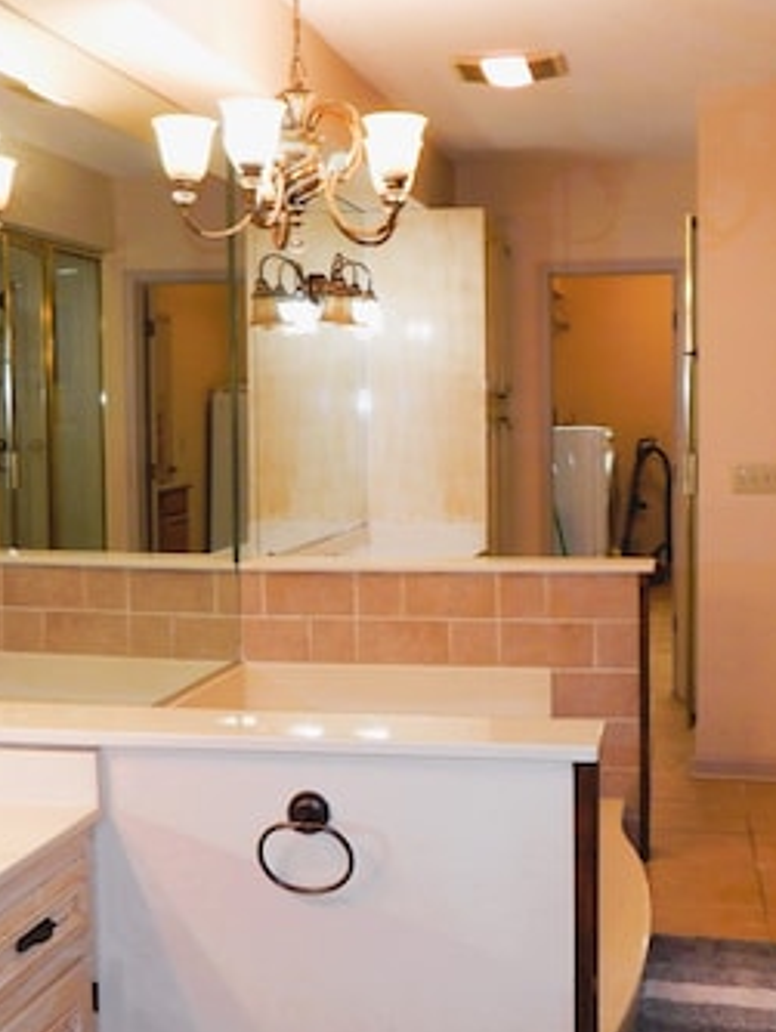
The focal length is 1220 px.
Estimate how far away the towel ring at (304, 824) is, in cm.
186.0
